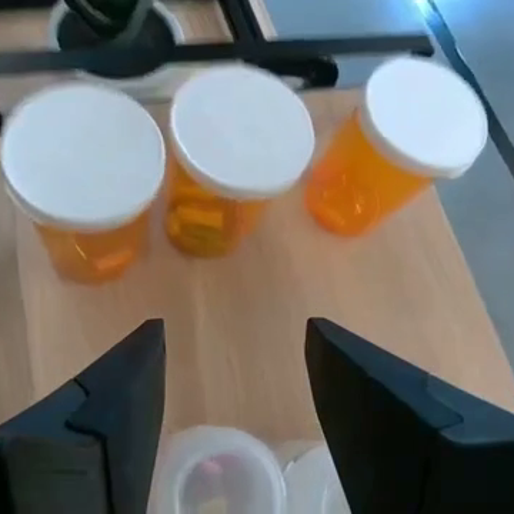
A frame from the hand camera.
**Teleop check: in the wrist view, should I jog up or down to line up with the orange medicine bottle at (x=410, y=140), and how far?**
Up 3.9cm.

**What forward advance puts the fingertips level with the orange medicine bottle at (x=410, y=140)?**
Approx. 5.7cm.

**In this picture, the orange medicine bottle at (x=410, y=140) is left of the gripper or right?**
Right.

